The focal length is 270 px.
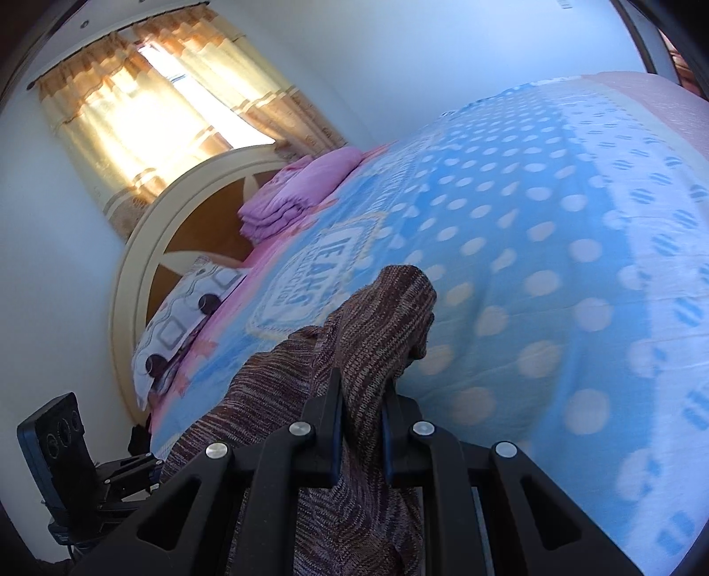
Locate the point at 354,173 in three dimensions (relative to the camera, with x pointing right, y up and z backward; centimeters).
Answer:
(-1.2, 55.3, -105.2)

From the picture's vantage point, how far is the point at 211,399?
41.4 centimetres

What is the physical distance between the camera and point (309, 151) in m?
1.41

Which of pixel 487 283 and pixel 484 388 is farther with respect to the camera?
pixel 487 283

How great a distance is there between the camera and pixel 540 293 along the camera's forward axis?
183 mm

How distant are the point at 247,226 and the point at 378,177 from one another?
0.74m

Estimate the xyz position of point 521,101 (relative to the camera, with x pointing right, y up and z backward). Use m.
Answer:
(0.501, 0.623, -0.540)

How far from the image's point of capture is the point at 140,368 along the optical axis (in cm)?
62.0

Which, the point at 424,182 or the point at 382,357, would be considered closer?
the point at 382,357

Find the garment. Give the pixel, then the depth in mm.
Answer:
(377, 319), 114 mm

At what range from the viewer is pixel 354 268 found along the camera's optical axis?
1.367 ft

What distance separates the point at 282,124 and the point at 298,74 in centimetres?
74.2

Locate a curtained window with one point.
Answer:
[146, 111]

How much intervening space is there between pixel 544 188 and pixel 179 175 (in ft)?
4.74

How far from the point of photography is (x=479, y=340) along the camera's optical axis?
20.1cm

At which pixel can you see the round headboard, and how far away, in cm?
(146, 239), 89.9 cm

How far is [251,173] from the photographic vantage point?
48.88 inches

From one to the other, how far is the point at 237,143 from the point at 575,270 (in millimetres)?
1582

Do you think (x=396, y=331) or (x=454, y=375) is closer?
(x=396, y=331)

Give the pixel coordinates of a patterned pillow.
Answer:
(182, 319)

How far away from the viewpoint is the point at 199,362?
587 millimetres
